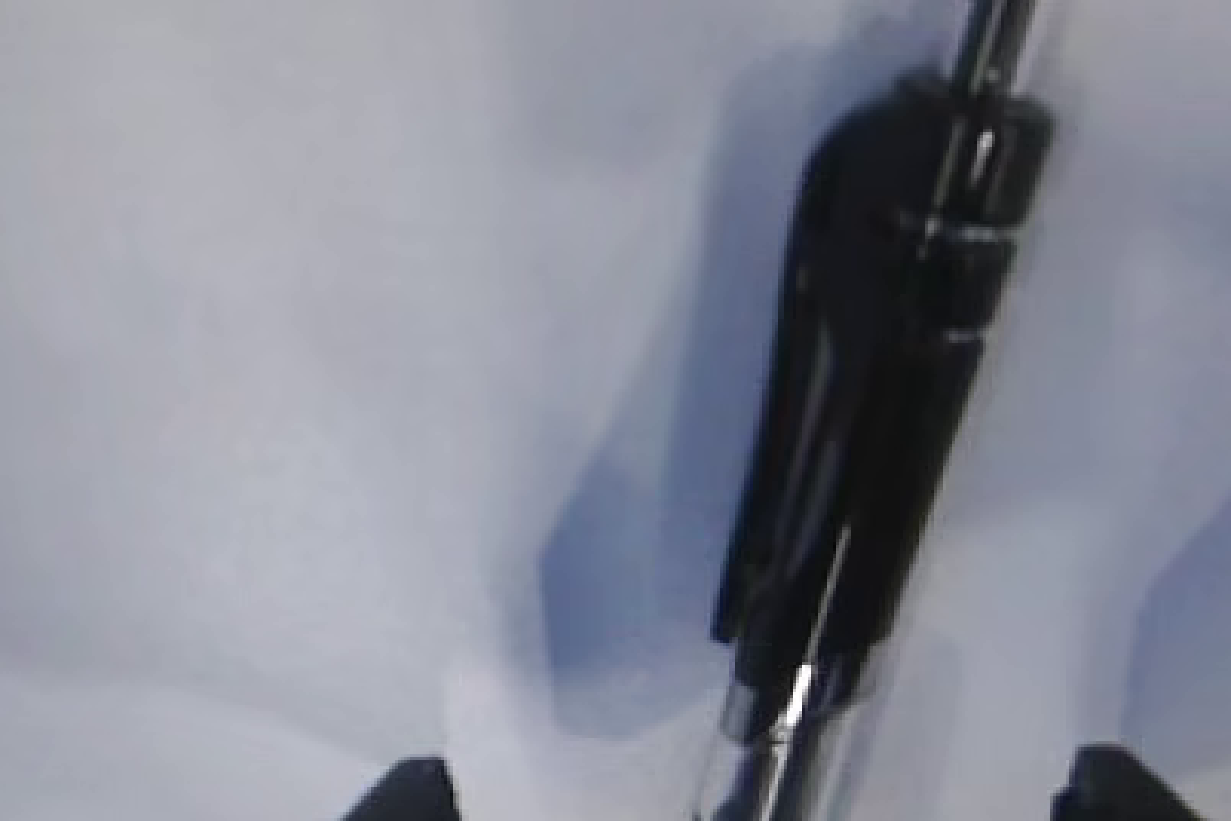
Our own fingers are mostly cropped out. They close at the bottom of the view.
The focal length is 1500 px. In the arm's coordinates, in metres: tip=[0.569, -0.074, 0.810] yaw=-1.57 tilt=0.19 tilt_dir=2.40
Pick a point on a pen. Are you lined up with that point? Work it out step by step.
Pen: pixel (834, 601)
Going straight down, the gripper lands at: (749, 759)
Offset right in the picture ~ 0.006 m
Offset up in the picture ~ 0.016 m
Picture right, in the arm's axes = (cos(yaw), sin(yaw)) = (cos(-1.57), sin(-1.57)) = (0.001, -1.000)
Picture up, in the arm's axes = (-sin(yaw), cos(yaw)) = (1.000, 0.001)
Move = offset right * picture right + offset up * picture up = 0.006 * (0.001, -1.000) + 0.016 * (1.000, 0.001) = (0.016, -0.006) m
Goal = tip + move = (0.569, -0.074) + (0.016, -0.006) = (0.585, -0.080) m
Distance to move = sqrt(0.016**2 + (-0.006)**2) = 0.017 m
Lined up (within 0.02 m)? 0.017 < 0.02, so yes
